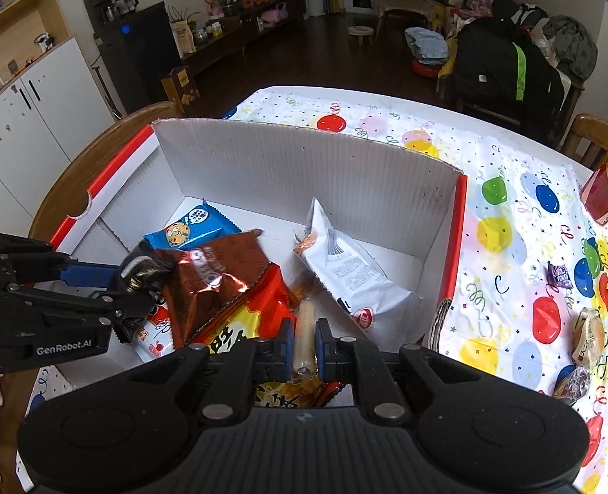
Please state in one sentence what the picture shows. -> The picture shows a black gripper positioned over an open box of packaged snacks on a table.
Please determine how far apart the point at (304,326) and the point at (514,245) are. -> 10.2 in
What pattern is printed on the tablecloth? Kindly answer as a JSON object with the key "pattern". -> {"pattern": "colourful balloons"}
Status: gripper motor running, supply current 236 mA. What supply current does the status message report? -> 236 mA
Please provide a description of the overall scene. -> An open cardboard box with a white interior and red edges sits on a table and holds several packaged snacks. A black gripper reaches in from the foreground, and a few small wrapped items lie on the tablecloth to the right. Behind the table is a room with a dark floor, white cabinets and a black bag.
